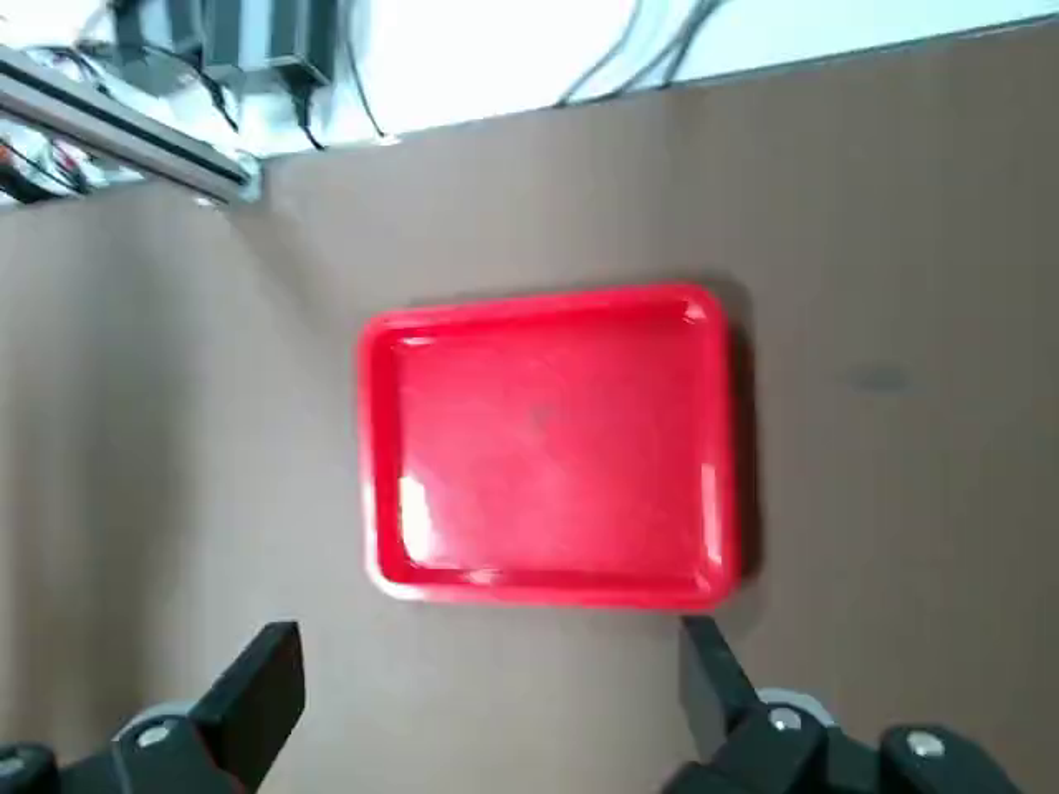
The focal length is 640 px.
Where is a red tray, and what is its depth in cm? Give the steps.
Position in the image: (546, 437)
Opposite edges: (363, 463), (730, 444)
Size in the image = √((730 − 363)² + (463 − 444)²) = 367 px
Actual size ≈ 32.9 cm
Distance from the camera = focal length × actual size / size in the image = 640 × 32.9 / 367 = 57.4 cm
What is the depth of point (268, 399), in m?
0.670
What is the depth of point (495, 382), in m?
0.593
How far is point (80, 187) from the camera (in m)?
0.757
